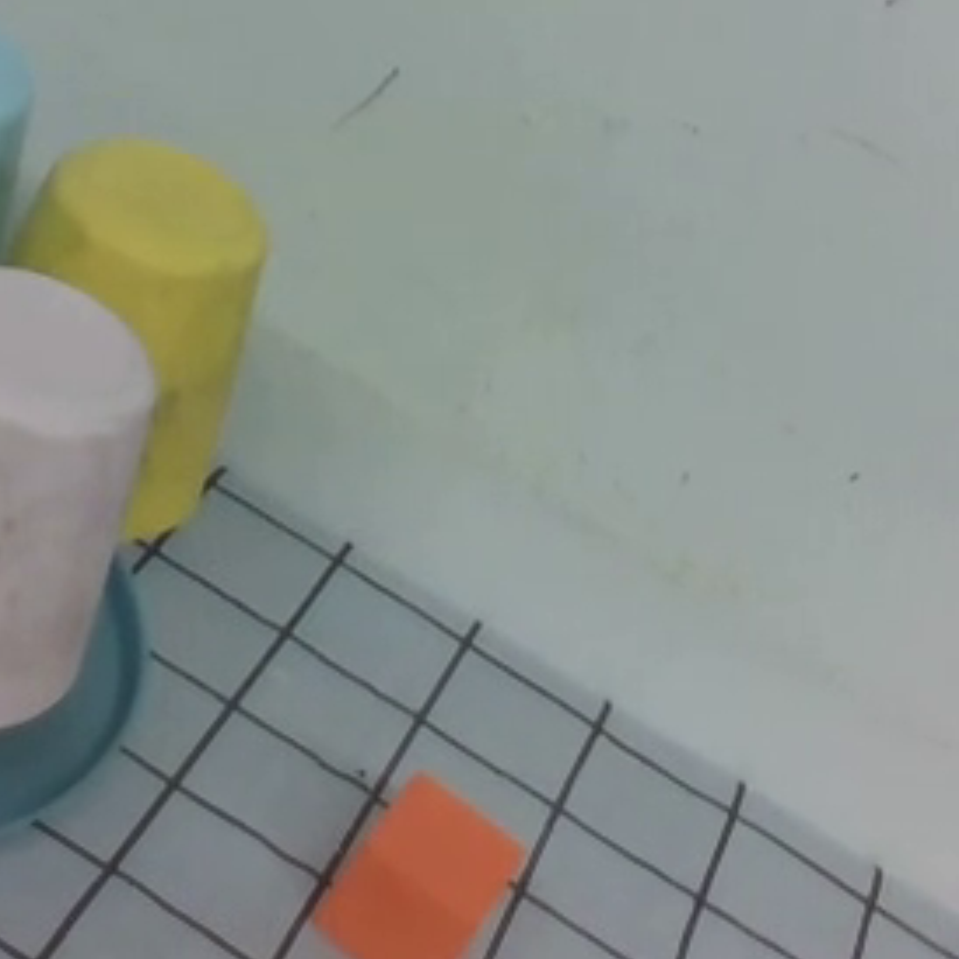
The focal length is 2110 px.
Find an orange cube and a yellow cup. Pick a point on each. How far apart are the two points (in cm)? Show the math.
Orange cube: at (428, 873), depth ≈ 46.7 cm
Yellow cup: at (141, 225), depth ≈ 45.0 cm
Gap in the image plane ≈ 15.5 cm
Depth gap = 46.7 - 45.0 = 1.7 cm
Total distance = √(gap in the image plane² + depth gap²) = √(15.5² + 1.7²) = 15.6 cm
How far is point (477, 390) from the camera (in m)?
0.56
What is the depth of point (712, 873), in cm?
55.2
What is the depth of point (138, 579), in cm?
54.3
